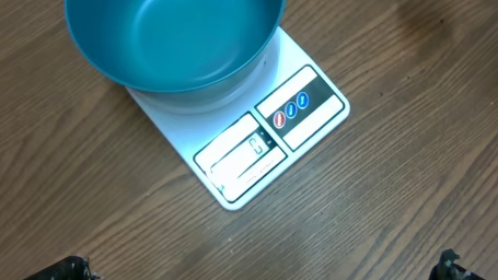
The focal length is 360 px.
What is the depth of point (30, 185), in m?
0.342
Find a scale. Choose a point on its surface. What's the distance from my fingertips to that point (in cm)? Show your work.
Where the fingertips would meet: at (260, 277), depth ≈ 9.5 cm
Scale: at (242, 127), depth ≈ 32.8 cm
Ahead = object depth - fingertip depth = 32.8 - 9.5 = 23.3 cm
Right of the fingertips ≈ -1.9 cm
Down from the fingertips ≈ -5.6 cm
Straight-line distance = √(ahead² + right² + down²) = √(23.3² + (-1.9)² + (-5.6)²) = 24.0 cm
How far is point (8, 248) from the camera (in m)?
0.329
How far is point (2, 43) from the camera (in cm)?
37.8
